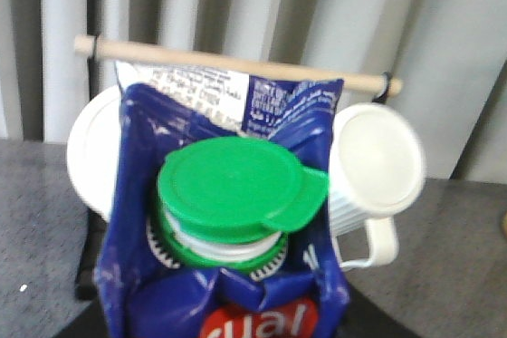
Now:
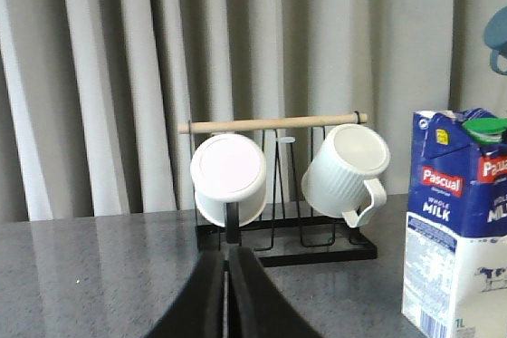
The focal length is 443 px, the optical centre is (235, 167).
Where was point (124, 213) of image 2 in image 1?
[13, 138]
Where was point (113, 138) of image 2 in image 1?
[0, 22]
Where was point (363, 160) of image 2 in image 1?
[378, 184]
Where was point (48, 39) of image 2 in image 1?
out of view
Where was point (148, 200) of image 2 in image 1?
[51, 126]
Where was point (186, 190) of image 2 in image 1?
hidden
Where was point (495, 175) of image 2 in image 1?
out of view
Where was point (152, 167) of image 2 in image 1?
[59, 79]
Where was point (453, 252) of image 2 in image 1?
out of view
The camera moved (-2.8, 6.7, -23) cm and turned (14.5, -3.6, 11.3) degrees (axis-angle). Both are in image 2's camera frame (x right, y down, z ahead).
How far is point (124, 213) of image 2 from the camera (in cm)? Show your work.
In image 1: (13, 138)
Lens distortion: small
Corrected for the turn = (13, 138) rotated by (-14.5, 3.6, -11.3) degrees = (51, 291)
Shift in y = 291 - 213 = 78 px
Pixels from centre = 291 - 167 = 124 px
Depth = (focal length · move down - pixels from centre · move ahead) / shift = (443 · 6.7 - 124 · (-23)) / 78 = (2968.1 - (-2852)) / 78 = 5820.1 / 78 = 74.6 cm
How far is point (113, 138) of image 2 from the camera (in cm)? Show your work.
In image 1: (0, 22)
Lens distortion: small
Corrected for the turn = (0, 22) rotated by (-14.5, 3.6, -11.3) degrees = (31, 183)
Shift in x = 31 - 113 = -82 px
Pixels from centre = 31 - 235 = -204 px
Depth = (focal length · move right - pixels from centre · move ahead) / shift = (443 · (-2.8) - (-204) · (-23)) / (-82) = (-1240.4 - 4692) / (-82) = -5932.4 / (-82) = 72.3 cm
